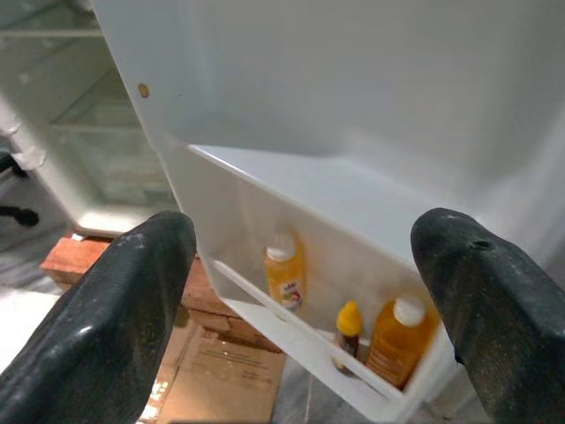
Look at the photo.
Query: Which is further off, pixel 363,336 or pixel 167,310?
(a) pixel 167,310 (b) pixel 363,336
Result: b
Query: How far is pixel 134,260 from me, looking through this camera?
(a) 15.9 centimeters (b) 10.5 centimeters (c) 6.9 centimeters (d) 24.2 centimeters
Result: c
Query: Of pixel 466,177 and pixel 103,192, which one is farther from the camera?
(a) pixel 466,177 (b) pixel 103,192
Result: b
Query: whats closer to the camera pixel 83,138 or pixel 444,301
(a) pixel 444,301 (b) pixel 83,138
Result: a
Query: Estimate the true distance between pixel 167,310 and pixel 83,138.
(a) 51.3 centimeters (b) 82.1 centimeters
Result: b
Query: I need the actual distance from pixel 466,177 to pixel 444,301, not the on-screen one.
(a) 40.7 centimeters (b) 20.0 centimeters
Result: b
